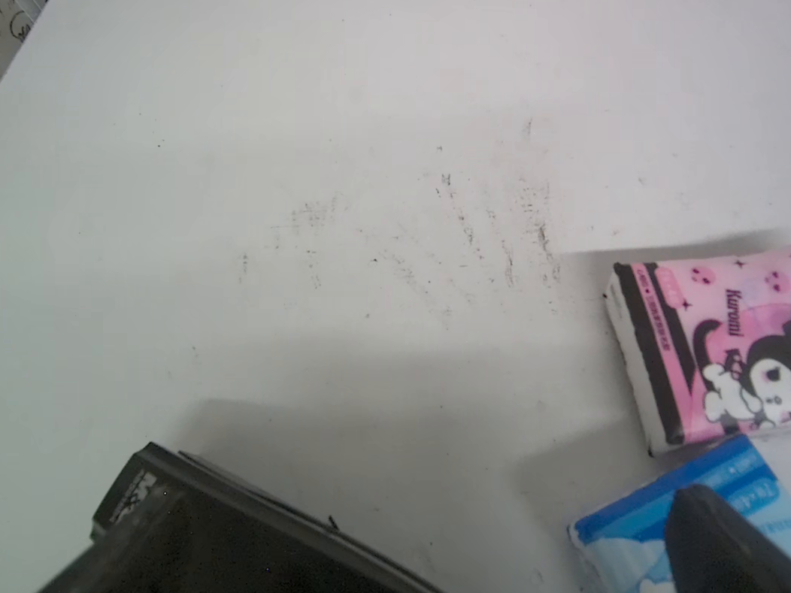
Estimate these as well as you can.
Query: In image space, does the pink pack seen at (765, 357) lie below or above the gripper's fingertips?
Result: Above
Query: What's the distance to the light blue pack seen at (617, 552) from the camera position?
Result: About 5.0 inches
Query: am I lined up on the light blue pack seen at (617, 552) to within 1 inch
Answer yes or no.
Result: No
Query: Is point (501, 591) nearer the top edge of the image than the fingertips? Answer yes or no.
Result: No
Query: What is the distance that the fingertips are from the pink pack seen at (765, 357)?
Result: About 4.3 inches
